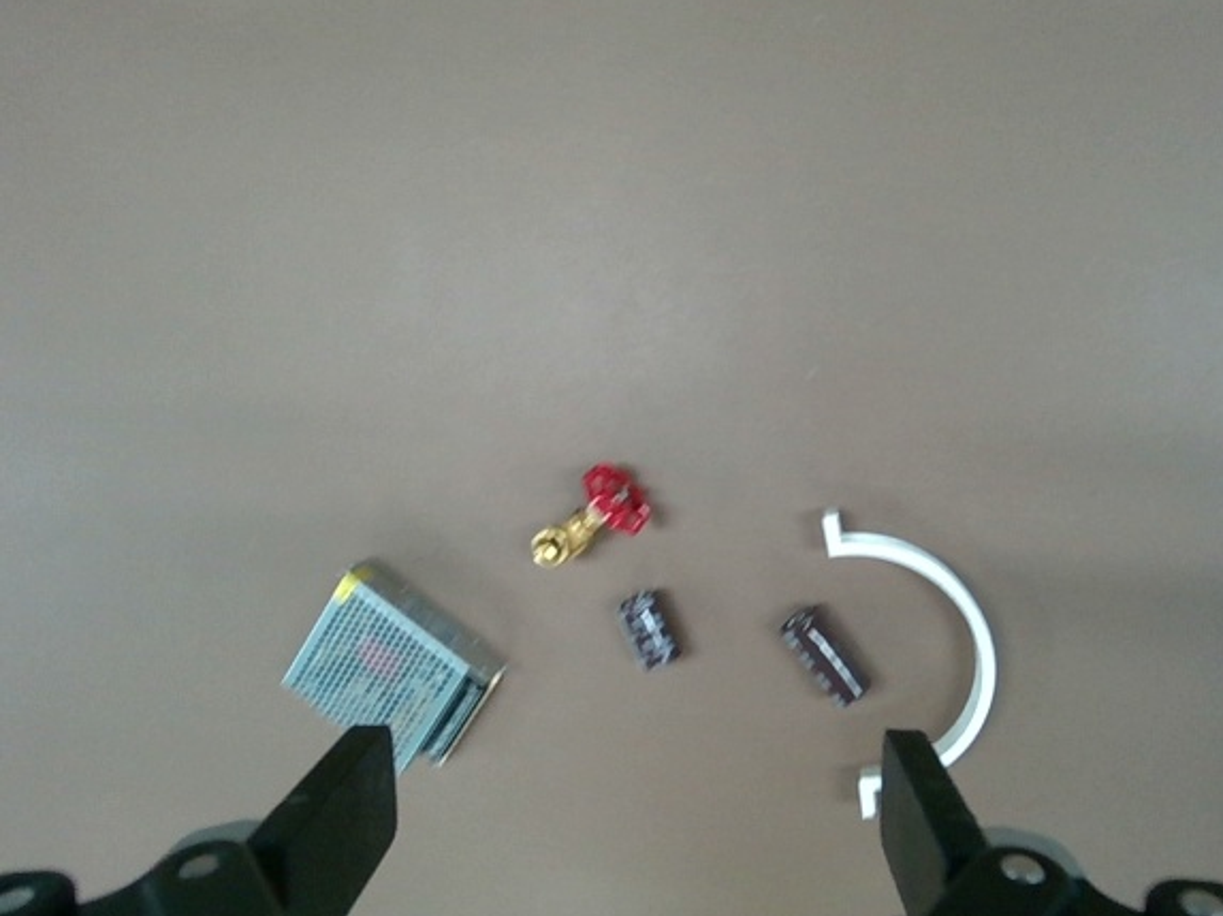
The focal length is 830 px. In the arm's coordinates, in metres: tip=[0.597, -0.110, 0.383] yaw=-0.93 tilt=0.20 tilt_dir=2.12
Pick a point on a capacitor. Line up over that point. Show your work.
Capacitor: at (649, 628)
Where the gripper would land: (790, 514)
Offset right in the picture ≈ -0.090 m
Offset up in the picture ≈ -0.074 m
Picture right, in the arm's axes = (cos(yaw), sin(yaw)) = (cos(-0.93), sin(-0.93)) = (0.598, -0.802)
Picture up, in the arm's axes = (-sin(yaw), cos(yaw)) = (0.802, 0.598)
Move = offset right × picture right + offset up × picture up = -0.090 × (0.598, -0.802) + (-0.074) × (0.802, 0.598) = (-0.113, 0.028) m
Target = tip + move = (0.597, -0.110) + (-0.113, 0.028) = (0.484, -0.082) m
Distance to move = √((-0.113)² + 0.028²) = 0.116 m
Already lined up (within 0.02 m)? 0.116 ≥ 0.02, so no
